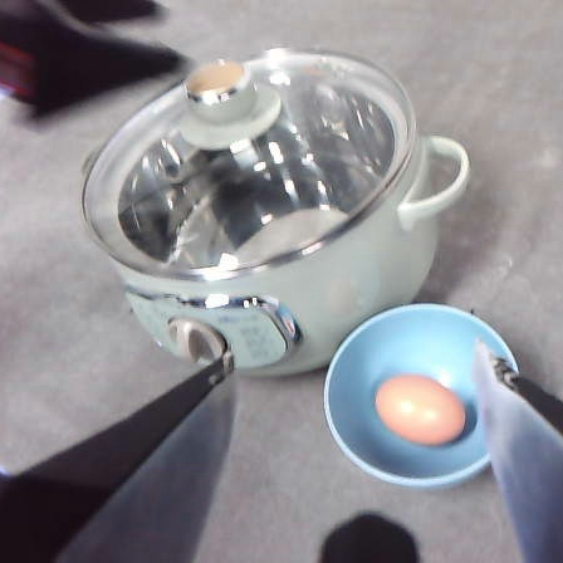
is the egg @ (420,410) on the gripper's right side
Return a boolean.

True

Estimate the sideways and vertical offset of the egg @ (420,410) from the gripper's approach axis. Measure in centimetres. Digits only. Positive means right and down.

[3.8, 14.5]

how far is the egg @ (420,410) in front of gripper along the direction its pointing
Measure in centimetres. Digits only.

18.3

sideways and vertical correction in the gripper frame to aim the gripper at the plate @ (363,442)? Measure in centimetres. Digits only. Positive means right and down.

[0.2, 16.4]

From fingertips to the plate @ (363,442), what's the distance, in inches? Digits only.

9.4

